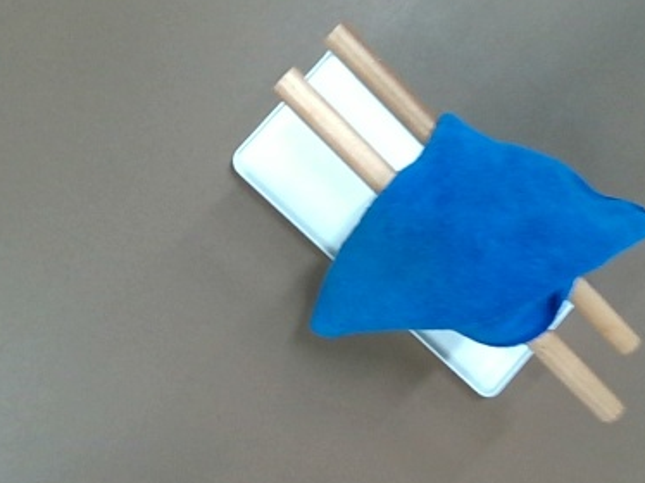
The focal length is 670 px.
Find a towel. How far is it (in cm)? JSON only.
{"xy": [475, 244], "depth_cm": 31.4}
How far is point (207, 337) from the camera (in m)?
0.433
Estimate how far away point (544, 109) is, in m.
0.460
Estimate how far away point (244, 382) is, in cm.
44.0
